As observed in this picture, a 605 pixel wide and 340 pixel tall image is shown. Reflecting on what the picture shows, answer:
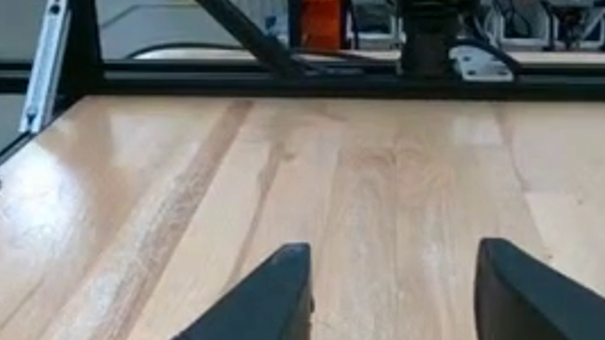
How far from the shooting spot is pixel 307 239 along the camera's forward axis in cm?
49.4

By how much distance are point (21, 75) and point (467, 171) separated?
0.511 m

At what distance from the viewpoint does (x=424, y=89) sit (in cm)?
74.6

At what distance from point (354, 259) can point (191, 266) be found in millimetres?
104

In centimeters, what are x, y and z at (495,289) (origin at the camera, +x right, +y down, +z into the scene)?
(2.5, 1.5, 9.5)

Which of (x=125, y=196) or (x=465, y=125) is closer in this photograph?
(x=125, y=196)

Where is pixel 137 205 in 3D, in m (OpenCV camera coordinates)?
(-0.122, 0.026, 0.548)

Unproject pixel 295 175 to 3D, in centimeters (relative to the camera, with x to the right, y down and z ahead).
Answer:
(-0.5, 0.4, 59.1)

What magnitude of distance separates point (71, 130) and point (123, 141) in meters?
0.065

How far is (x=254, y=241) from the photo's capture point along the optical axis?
49.3 cm

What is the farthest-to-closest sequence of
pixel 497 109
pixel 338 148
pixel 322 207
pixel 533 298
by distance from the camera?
pixel 497 109 > pixel 338 148 > pixel 322 207 > pixel 533 298

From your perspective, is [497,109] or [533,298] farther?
[497,109]

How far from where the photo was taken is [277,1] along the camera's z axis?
10.466 feet

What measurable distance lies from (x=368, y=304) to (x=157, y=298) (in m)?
0.124

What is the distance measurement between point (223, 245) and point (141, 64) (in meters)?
0.409

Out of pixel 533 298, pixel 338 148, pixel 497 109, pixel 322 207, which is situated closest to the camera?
pixel 533 298

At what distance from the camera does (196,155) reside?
2.073 ft

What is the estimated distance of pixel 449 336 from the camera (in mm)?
396

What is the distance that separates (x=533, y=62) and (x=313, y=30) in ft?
8.036

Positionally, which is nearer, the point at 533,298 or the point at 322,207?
the point at 533,298

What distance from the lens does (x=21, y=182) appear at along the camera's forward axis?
1.944 feet

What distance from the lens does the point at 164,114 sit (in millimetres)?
733

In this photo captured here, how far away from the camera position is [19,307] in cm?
43.1
